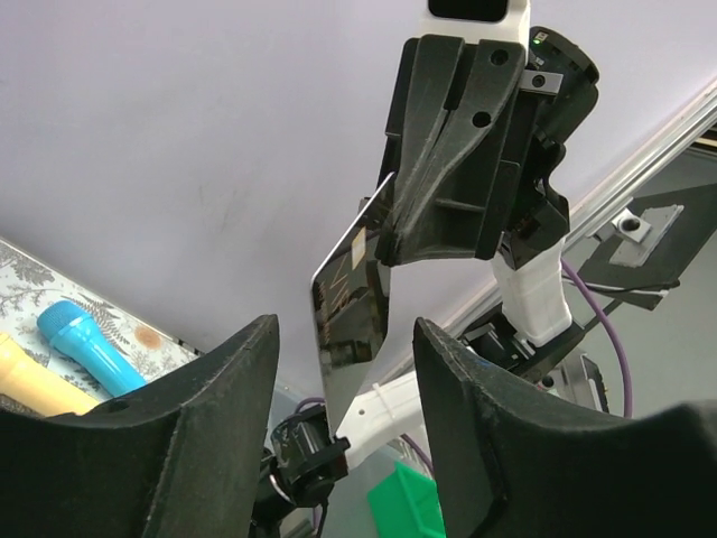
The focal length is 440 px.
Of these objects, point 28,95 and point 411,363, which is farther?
point 411,363

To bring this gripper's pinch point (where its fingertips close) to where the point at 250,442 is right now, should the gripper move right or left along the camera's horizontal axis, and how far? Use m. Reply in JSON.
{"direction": "left", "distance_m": 0.024}

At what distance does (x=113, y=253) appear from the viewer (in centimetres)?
62.7

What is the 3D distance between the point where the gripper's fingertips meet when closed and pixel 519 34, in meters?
0.17

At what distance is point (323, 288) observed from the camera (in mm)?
124

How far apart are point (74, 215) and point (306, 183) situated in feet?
1.04

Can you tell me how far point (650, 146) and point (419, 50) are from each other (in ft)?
2.24

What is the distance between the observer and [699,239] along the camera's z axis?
643 millimetres

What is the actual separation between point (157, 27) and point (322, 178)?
27.0 centimetres

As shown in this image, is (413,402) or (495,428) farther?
(413,402)

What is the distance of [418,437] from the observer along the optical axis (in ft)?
2.24

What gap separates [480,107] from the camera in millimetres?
191

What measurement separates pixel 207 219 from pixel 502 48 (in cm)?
51.7

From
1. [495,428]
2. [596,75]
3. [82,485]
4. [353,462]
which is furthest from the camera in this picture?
[353,462]

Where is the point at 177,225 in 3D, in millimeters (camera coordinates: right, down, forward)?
(-248, -67, 629)

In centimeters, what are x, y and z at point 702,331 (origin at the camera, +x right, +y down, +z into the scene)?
(152.1, 25.2, 186.8)

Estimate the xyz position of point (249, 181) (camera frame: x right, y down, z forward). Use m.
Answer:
(-0.141, -0.128, 0.614)

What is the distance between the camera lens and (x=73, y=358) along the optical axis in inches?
18.63

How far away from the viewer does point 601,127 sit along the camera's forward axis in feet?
2.22

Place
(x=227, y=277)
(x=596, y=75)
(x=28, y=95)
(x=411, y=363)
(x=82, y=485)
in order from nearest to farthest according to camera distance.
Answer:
(x=82, y=485), (x=596, y=75), (x=28, y=95), (x=227, y=277), (x=411, y=363)

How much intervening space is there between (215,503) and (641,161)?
829 mm

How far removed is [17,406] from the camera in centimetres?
39.9

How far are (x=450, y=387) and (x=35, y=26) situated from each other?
63.3 cm

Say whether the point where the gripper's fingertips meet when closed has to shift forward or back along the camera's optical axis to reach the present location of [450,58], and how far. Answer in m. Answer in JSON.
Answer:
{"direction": "forward", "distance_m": 0.053}

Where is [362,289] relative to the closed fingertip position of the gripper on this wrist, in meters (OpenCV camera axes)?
(0.006, -0.012, 0.001)

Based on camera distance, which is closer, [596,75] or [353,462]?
[596,75]

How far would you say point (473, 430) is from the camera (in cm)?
8.0
